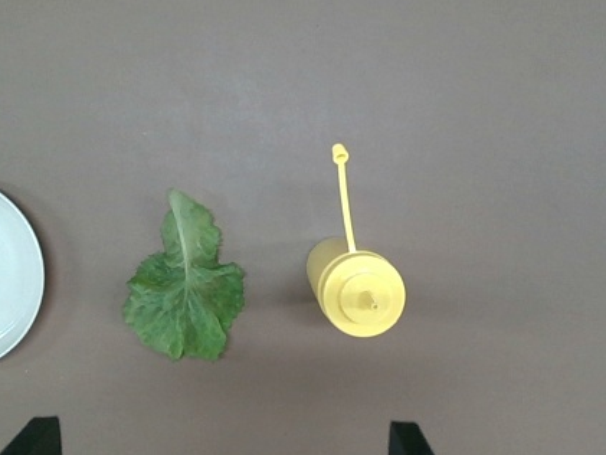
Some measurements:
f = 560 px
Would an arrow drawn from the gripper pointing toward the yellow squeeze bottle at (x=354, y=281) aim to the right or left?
Right
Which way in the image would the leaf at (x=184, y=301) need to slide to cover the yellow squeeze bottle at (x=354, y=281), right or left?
Right
